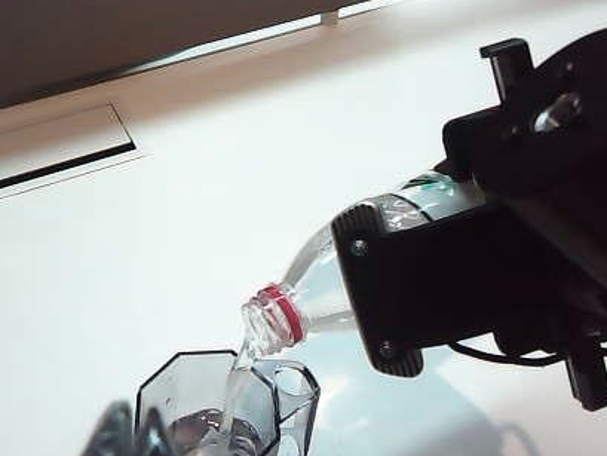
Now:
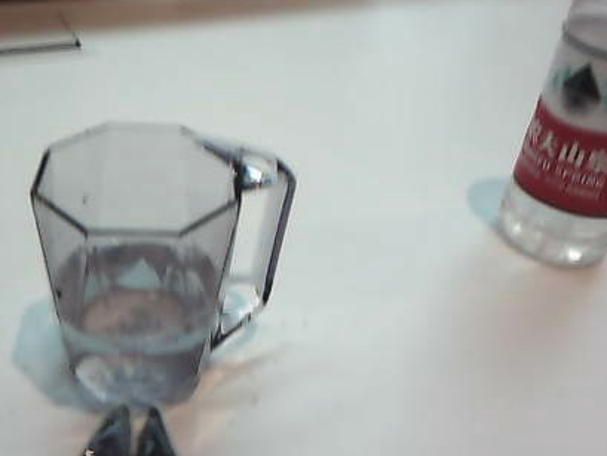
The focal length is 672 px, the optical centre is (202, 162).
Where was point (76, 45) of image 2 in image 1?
[130, 144]
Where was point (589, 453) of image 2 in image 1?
out of view
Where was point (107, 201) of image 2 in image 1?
[183, 396]
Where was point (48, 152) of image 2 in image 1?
[140, 392]
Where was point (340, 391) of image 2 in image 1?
out of view
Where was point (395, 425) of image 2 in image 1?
out of view
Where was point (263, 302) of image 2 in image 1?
[306, 451]
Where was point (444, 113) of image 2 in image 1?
hidden
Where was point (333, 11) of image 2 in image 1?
[357, 64]
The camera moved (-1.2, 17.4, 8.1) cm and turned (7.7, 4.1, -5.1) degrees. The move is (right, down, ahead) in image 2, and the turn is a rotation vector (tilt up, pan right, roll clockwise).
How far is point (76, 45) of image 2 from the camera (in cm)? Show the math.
Same point in image 1: (130, 144)
Lens distortion: small
Without the rotation = (130, 144) rotated by (-7.7, -4.1, 5.1) degrees = (78, 226)
Shift in y = 226 - 45 = 181 px
Pixels from centre = 226 - 162 = 64 px
Depth = (focal length * move down - pixels from centre * move ahead) / shift = (672 * 17.4 - 64 * 8.1) / 181 = (11692.8 - 518.4) / 181 = 11174.4 / 181 = 61.7 cm
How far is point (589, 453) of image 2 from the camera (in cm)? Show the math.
Same point in image 1: out of view, so can't triangulate
Depth by eye: about 28.2 cm
